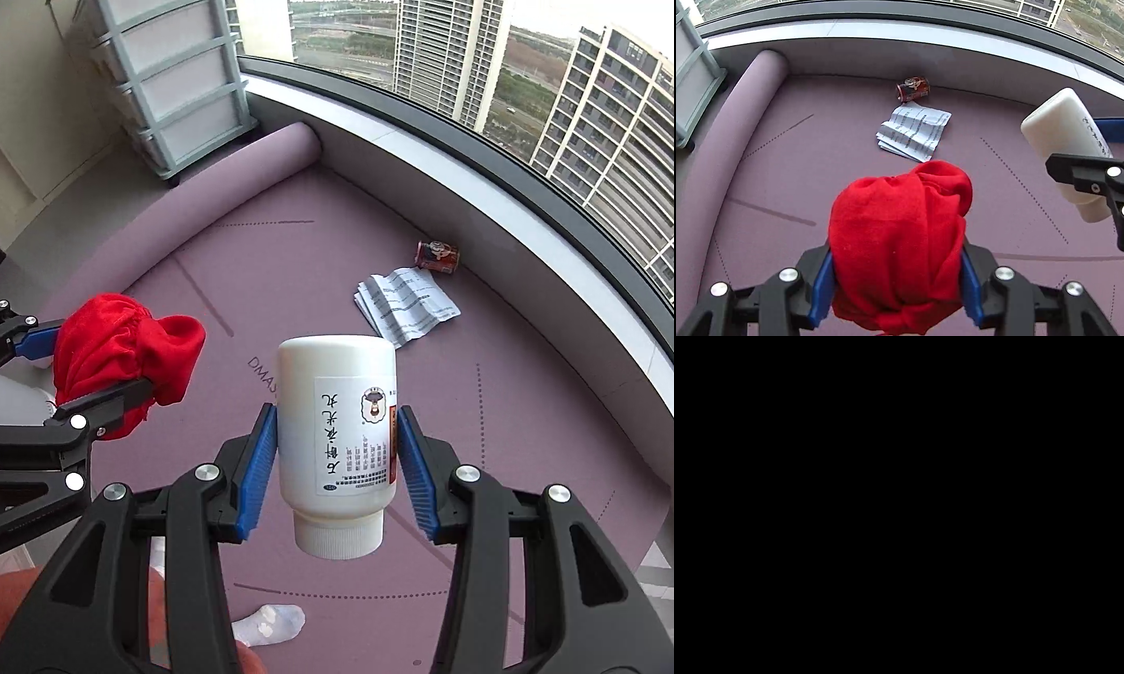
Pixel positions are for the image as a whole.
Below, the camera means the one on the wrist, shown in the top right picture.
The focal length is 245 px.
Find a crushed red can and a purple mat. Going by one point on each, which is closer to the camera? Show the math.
Crushed red can: pixel (913, 89), depth ≈ 68.4 cm
Purple mat: pixel (799, 187), depth ≈ 61.6 cm
Compare the depths: 61.6 < 68.4
Closer to the camera: purple mat
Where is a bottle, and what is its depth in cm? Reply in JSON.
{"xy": [1068, 149], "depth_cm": 11.7}
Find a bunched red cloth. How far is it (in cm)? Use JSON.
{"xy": [900, 247], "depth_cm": 8.8}
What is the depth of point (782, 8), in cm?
71.0
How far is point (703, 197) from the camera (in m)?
0.49
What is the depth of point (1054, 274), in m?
0.49
